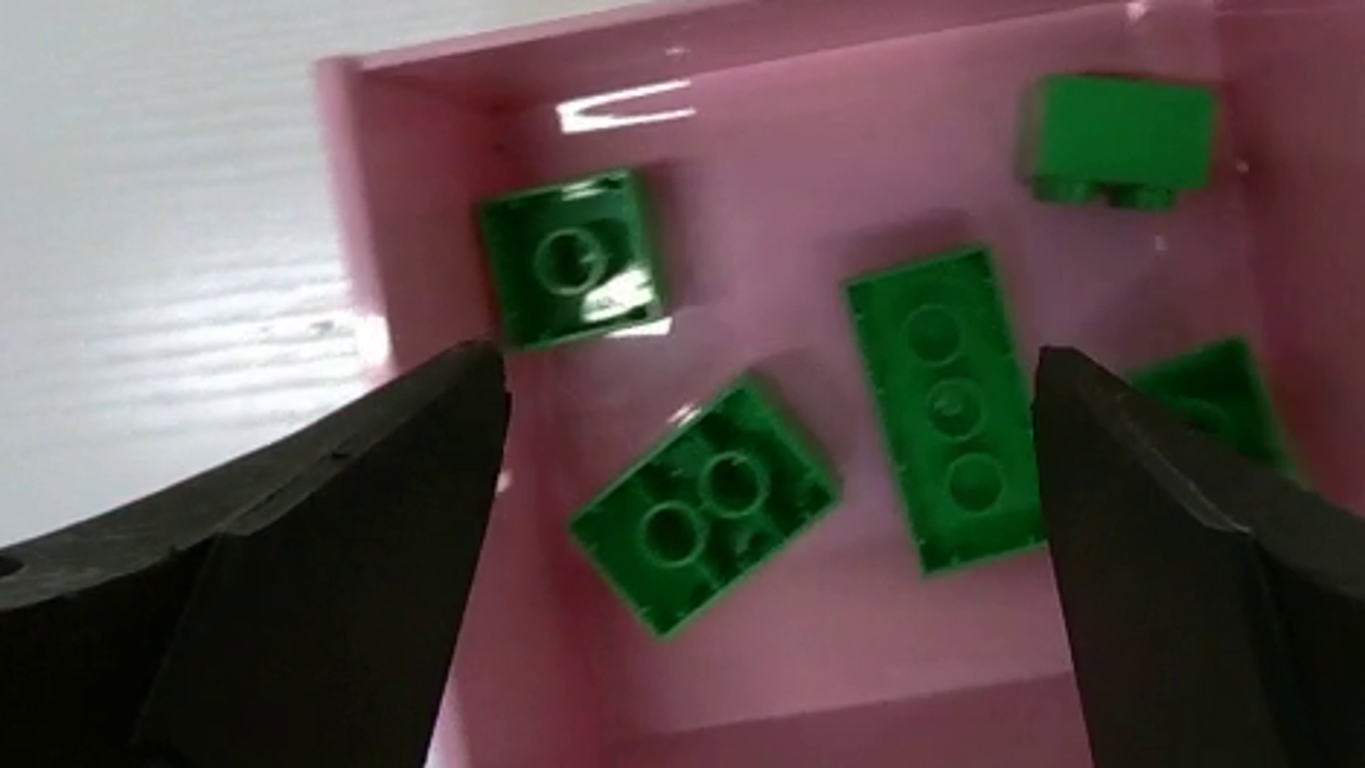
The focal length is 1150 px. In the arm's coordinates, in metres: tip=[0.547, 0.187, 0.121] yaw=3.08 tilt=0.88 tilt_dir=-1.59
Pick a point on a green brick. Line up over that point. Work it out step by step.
Green brick: pixel (941, 359)
Where the gripper would land: (805, 321)
Gap right in the picture ≈ 0.028 m
Gap up in the picture ≈ -0.006 m
Picture right, in the arm's axes = (cos(yaw), sin(yaw)) = (cos(3.08), sin(3.08)) = (-0.998, 0.062)
Picture up, in the arm's axes = (-sin(yaw), cos(yaw)) = (-0.062, -0.998)
Move = gap right · picture right + gap up · picture up = 0.028 · (-0.998, 0.062) + (-0.006) · (-0.062, -0.998) = (-0.028, 0.008) m
Target = tip + move = (0.547, 0.187) + (-0.028, 0.008) = (0.519, 0.195) m
Length of the move = √((-0.028)² + 0.008²) = 0.029 m
Lined up before the move (within 0.02 m)? 0.029 ≥ 0.02, so no
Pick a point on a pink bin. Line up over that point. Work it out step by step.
Pink bin: pixel (851, 752)
Where the gripper would land: (805, 321)
Gap right in the picture ≈ 0.011 m
Gap up in the picture ≈ -0.087 m
Picture right, in the arm's axes = (cos(yaw), sin(yaw)) = (cos(3.08), sin(3.08)) = (-0.998, 0.062)
Picture up, in the arm's axes = (-sin(yaw), cos(yaw)) = (-0.062, -0.998)
Move = gap right · picture right + gap up · picture up = 0.011 · (-0.998, 0.062) + (-0.087) · (-0.062, -0.998) = (-0.006, 0.088) m
Target = tip + move = (0.547, 0.187) + (-0.006, 0.088) = (0.541, 0.275) m
Length of the move = √((-0.006)² + 0.088²) = 0.088 m
Lined up before the move (within 0.02 m)? 0.088 ≥ 0.02, so no
